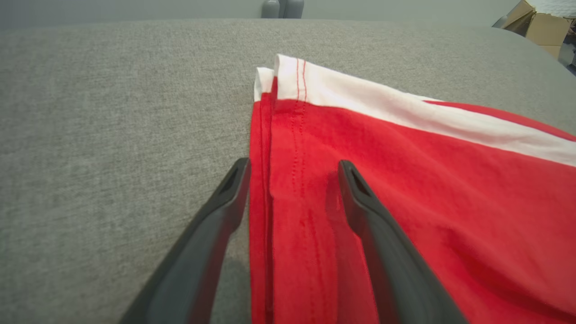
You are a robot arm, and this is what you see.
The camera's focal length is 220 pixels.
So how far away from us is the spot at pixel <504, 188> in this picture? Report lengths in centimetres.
It's about 13.7 cm away.
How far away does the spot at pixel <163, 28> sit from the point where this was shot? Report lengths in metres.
About 0.149 m.
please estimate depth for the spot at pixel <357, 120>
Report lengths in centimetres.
About 13.1 cm from the camera.
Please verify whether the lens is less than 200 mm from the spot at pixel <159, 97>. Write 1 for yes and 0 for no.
1
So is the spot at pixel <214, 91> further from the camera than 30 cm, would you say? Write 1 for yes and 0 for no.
0
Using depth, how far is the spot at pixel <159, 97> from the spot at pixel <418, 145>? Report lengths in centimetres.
About 15.9 cm apart.
